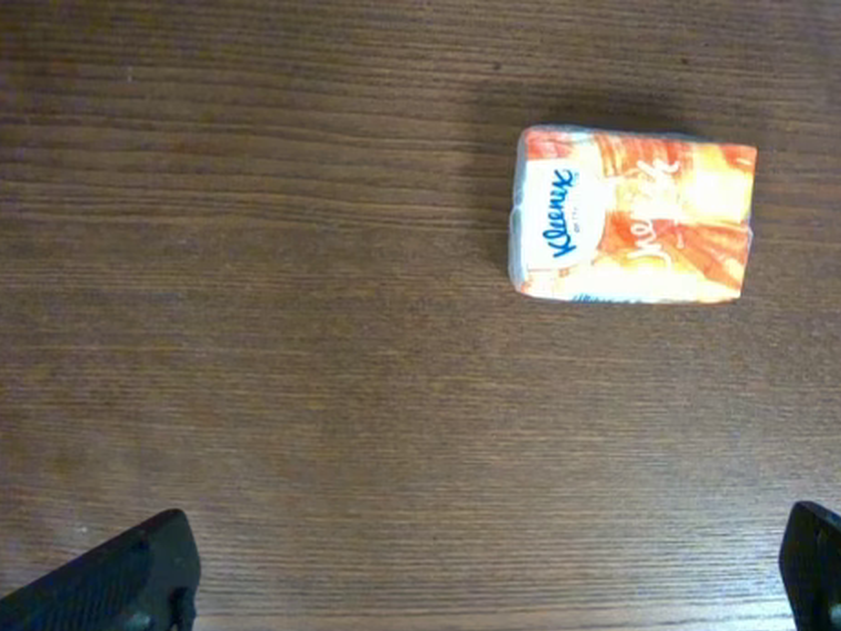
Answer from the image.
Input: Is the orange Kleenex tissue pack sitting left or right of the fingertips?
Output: Right
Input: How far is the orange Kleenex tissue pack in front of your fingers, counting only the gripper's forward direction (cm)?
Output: 11.3 cm
